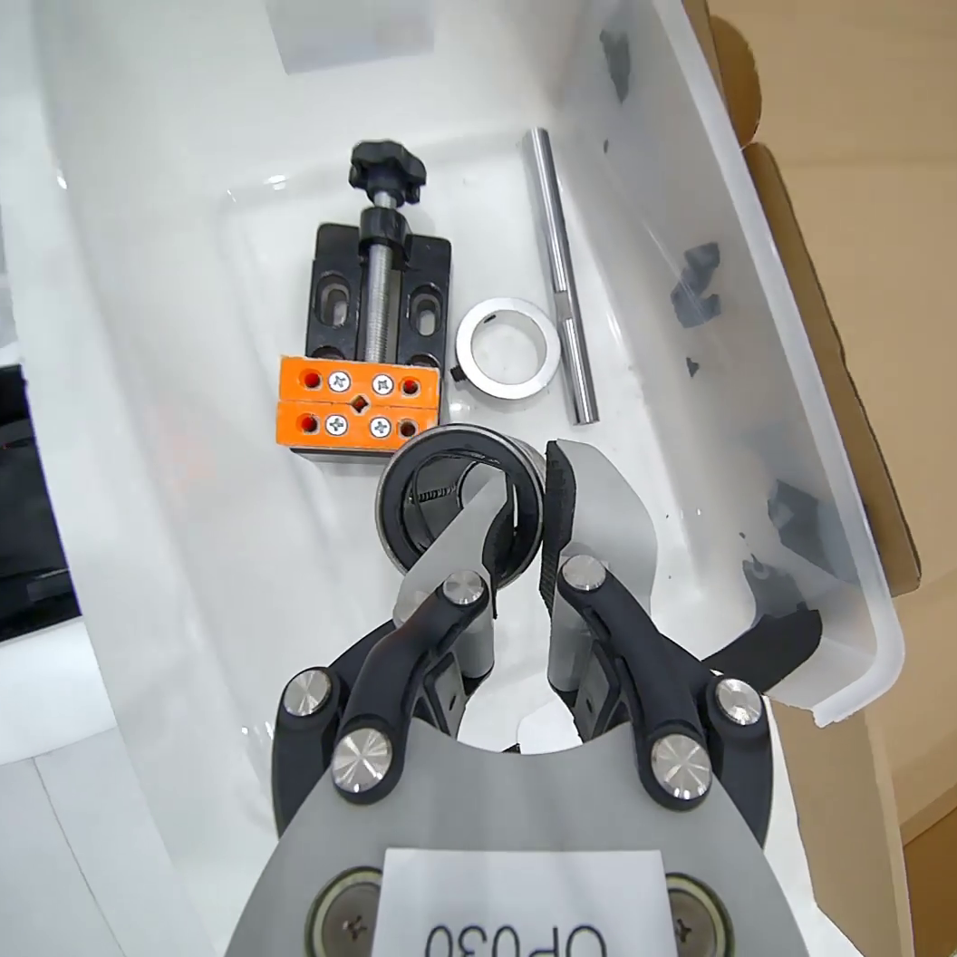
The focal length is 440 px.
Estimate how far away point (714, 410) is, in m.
0.19
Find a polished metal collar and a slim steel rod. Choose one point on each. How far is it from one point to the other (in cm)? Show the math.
Polished metal collar: at (546, 358), depth ~ 21.6 cm
Slim steel rod: at (556, 271), depth ~ 22.1 cm
Gap across the image ~ 4.7 cm
Depth gap = 22.1 - 21.6 = 0.5 cm
Distance = sqrt(gap across the image**2 + depth gap**2) = sqrt(4.7**2 + 0.5**2) = 4.7 cm
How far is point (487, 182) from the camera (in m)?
0.22
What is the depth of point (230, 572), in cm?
19.2
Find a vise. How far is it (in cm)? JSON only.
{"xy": [374, 335], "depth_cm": 18.8}
